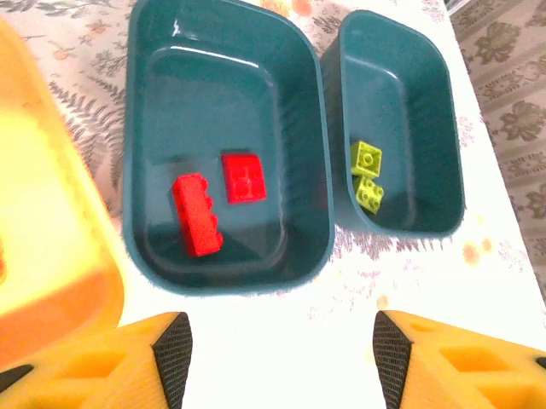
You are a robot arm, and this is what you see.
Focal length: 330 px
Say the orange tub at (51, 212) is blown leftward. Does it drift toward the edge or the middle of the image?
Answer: the edge
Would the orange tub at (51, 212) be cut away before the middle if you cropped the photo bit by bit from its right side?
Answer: no
